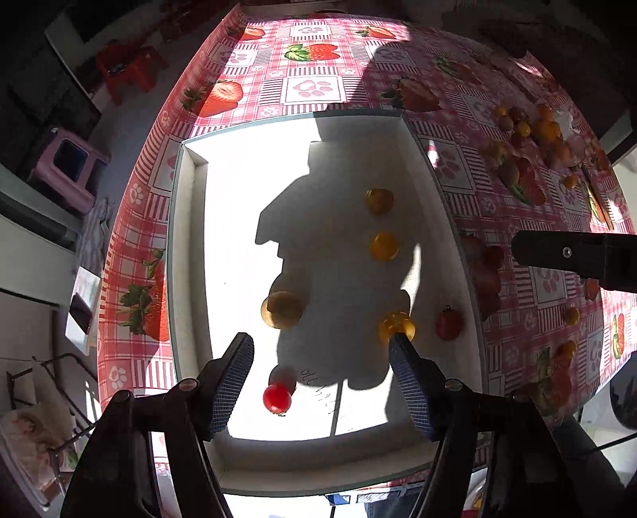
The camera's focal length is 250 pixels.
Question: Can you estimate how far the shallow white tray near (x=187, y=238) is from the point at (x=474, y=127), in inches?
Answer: 13.8 inches

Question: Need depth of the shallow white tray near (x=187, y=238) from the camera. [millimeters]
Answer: 185 millimeters

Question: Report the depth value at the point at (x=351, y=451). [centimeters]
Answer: 14.9 centimeters

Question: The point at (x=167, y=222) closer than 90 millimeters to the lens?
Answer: No

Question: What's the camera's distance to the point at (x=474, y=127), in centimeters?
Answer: 23.1 centimeters

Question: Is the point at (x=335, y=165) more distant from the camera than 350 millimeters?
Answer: No

